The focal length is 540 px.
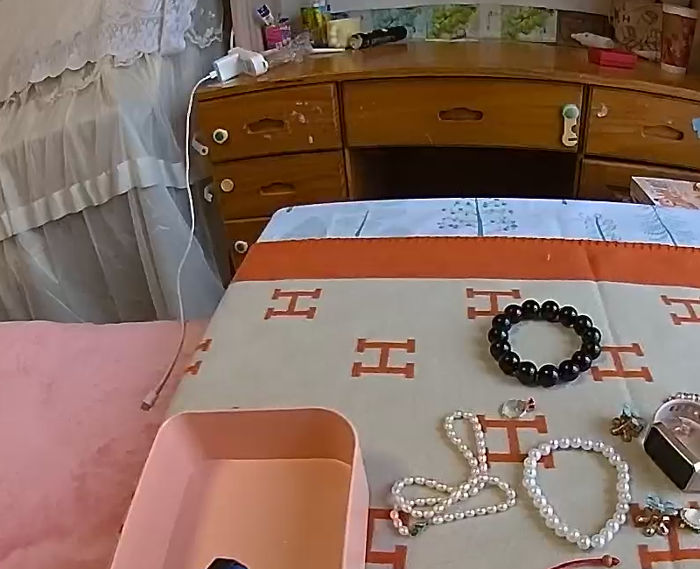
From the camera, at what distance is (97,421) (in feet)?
1.943

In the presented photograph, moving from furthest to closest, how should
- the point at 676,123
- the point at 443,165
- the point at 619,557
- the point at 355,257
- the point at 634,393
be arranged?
the point at 443,165, the point at 676,123, the point at 355,257, the point at 634,393, the point at 619,557

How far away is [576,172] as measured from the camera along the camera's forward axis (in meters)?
1.072

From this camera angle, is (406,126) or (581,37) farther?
(581,37)

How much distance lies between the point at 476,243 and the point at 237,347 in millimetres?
252

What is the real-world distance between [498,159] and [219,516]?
39.58 inches

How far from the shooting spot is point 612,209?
574mm

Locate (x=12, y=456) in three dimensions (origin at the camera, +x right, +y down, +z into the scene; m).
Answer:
(-0.448, 0.180, 0.572)

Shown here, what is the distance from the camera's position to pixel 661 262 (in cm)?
46.8

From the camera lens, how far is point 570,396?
0.340 m

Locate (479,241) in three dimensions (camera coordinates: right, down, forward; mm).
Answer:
(127, -45, 532)

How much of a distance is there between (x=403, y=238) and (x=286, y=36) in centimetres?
113.0

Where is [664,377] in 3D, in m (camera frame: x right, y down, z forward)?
(0.228, 0.061, 0.340)

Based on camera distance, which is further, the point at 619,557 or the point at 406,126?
the point at 406,126

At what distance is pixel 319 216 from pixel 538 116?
62.7 cm

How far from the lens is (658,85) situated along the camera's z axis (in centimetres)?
91.6

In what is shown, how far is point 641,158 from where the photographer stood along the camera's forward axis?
99.9cm

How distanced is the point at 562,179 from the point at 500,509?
984mm

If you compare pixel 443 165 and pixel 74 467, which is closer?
pixel 74 467

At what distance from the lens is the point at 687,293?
42.0cm

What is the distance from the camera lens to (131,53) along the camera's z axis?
3.853 feet

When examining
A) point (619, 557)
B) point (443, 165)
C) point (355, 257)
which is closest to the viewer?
point (619, 557)

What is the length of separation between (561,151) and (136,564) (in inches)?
41.92
